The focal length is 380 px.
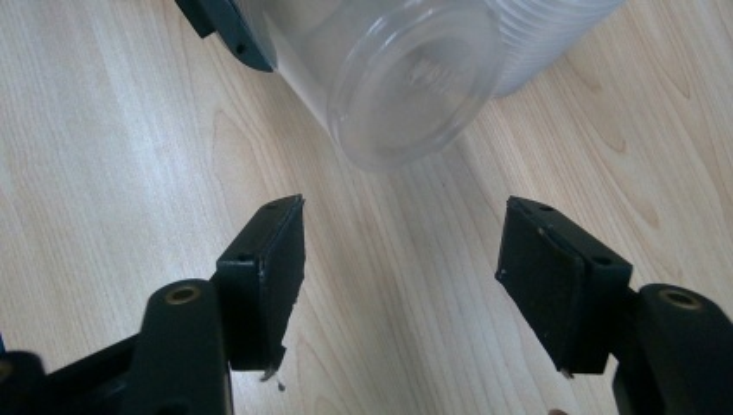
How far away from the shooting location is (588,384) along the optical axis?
0.693ft

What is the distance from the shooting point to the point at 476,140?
220 mm

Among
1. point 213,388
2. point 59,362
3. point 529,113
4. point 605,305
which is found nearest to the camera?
point 213,388

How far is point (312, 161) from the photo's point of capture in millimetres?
204

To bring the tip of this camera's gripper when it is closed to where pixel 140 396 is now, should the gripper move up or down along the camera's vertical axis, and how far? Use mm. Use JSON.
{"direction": "down", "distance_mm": 17}

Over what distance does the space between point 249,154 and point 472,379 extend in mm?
170

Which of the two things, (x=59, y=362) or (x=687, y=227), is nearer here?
(x=59, y=362)

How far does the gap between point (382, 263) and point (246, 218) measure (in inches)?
2.99

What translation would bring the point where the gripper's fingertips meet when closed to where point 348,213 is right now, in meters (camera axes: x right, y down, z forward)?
(-0.018, -0.003, 0.091)

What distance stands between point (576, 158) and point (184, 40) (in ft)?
0.776

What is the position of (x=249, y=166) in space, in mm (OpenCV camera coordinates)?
(-62, -21, 199)

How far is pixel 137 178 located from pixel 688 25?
35.8 cm

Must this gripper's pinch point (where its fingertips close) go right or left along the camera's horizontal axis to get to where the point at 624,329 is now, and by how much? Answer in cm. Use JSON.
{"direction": "right", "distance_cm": 3.9}

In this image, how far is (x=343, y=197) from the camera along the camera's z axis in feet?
0.671

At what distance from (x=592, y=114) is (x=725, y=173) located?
0.099 meters

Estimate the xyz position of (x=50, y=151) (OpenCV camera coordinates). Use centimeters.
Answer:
(-15.7, -2.8, 18.6)

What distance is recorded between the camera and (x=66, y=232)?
0.183 metres

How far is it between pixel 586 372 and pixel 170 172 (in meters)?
0.194

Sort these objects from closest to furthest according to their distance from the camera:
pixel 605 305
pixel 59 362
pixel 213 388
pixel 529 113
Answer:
pixel 213 388, pixel 605 305, pixel 59 362, pixel 529 113

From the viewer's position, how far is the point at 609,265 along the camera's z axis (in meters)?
0.069

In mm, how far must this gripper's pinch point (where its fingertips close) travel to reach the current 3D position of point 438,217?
103

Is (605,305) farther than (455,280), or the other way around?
(455,280)

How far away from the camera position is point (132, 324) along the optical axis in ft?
0.599

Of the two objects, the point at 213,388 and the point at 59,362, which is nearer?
the point at 213,388

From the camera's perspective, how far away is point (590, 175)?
228 millimetres

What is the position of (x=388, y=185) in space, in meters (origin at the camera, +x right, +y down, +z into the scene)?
(0.012, -0.012, 0.209)

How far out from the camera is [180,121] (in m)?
0.197
